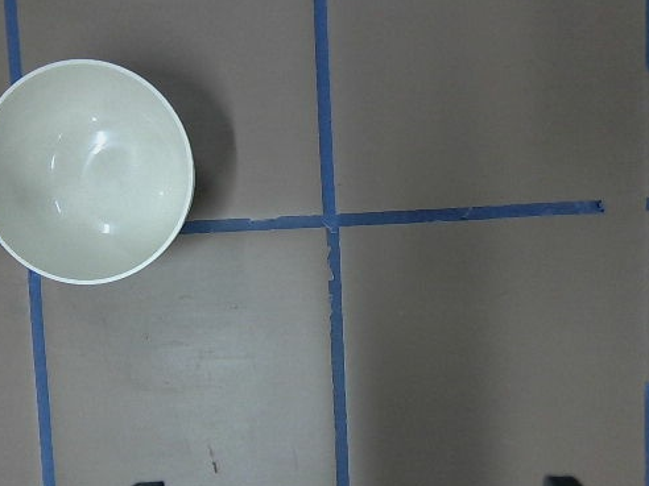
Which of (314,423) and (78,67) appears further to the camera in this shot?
(314,423)

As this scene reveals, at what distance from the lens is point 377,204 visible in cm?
47.1

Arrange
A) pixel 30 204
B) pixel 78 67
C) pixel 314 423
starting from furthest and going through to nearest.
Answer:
pixel 314 423 → pixel 30 204 → pixel 78 67

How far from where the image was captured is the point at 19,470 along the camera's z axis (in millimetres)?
487

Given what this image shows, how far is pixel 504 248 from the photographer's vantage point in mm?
470

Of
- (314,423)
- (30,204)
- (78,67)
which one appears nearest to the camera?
(78,67)

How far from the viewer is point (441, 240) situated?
1.545 ft

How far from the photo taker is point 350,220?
0.472 meters

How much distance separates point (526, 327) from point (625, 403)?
3.83 inches

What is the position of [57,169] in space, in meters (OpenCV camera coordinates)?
(-0.206, -0.057, 0.466)

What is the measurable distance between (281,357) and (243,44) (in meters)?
0.243

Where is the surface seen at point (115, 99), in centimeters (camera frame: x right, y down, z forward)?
(-15.1, -10.4, 44.2)

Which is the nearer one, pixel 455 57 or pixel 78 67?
pixel 78 67

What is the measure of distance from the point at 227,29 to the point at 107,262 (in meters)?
0.198

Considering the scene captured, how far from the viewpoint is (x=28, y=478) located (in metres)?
0.487

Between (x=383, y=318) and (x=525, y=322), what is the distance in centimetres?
10.9

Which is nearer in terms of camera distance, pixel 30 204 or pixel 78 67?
pixel 78 67

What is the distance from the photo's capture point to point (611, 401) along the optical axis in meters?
0.474

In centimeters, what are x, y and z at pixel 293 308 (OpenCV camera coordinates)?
(-2.4, 5.2, 47.6)

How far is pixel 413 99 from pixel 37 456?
1.360ft

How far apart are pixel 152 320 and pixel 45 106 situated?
6.98 inches

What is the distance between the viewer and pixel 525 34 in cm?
46.3

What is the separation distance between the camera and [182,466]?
48.4 centimetres
